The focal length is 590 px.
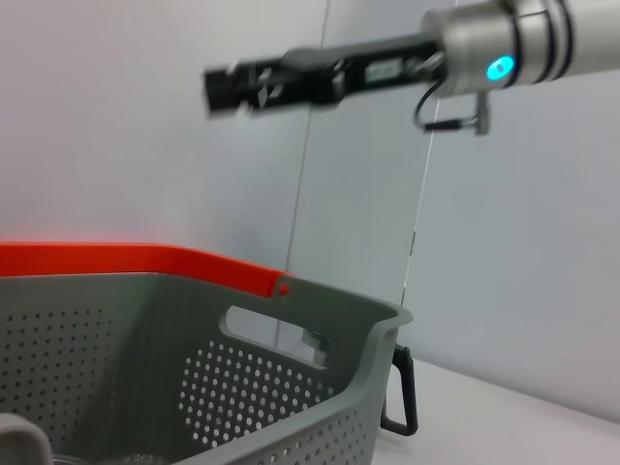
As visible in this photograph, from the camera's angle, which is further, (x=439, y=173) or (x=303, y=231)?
(x=439, y=173)

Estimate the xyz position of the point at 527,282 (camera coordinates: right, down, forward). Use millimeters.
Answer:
(340, 70, 901)

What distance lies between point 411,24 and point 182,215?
1.561 ft

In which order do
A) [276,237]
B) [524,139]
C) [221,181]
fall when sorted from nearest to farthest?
[221,181] → [276,237] → [524,139]

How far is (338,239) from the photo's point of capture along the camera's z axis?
77.0 centimetres

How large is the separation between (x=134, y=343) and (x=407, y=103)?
0.553 m

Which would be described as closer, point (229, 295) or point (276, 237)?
point (229, 295)

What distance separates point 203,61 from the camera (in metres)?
0.522

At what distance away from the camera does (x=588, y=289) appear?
0.856 m

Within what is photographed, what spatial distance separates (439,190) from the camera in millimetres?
973

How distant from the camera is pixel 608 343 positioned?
84.2cm

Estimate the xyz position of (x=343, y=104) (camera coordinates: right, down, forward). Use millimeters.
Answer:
(48, -160, 714)

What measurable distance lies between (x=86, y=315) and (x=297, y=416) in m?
0.250

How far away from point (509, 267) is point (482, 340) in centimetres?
12.3

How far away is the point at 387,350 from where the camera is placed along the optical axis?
35.6 centimetres

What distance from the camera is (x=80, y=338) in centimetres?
46.9

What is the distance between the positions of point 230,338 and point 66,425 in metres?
0.144

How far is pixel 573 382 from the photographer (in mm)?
867

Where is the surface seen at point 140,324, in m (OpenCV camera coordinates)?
(-0.139, 0.075, 0.506)

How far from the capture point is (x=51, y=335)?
0.449m

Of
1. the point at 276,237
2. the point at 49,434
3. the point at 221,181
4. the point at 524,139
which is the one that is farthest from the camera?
the point at 524,139

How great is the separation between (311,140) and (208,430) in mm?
335

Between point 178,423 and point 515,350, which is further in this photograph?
point 515,350
